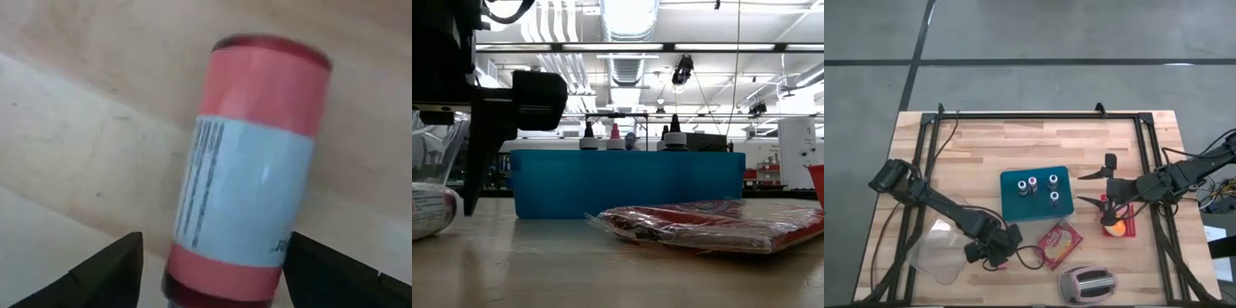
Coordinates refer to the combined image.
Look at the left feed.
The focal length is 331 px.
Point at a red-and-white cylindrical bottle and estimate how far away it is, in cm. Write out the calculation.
Position in the image: (248, 193)
Opposite edges: (181, 192), (293, 216)
Apparent size = sqrt((293 - 181)^2 + (216 - 192)^2) = 115 px
Physical size: about 3.2 cm
Depth = focal length * physical size / apparent size = 331 * 3.2 / 115 = 9.2 cm
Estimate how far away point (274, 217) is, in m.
0.09
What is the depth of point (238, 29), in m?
0.11
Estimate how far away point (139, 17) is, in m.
0.11
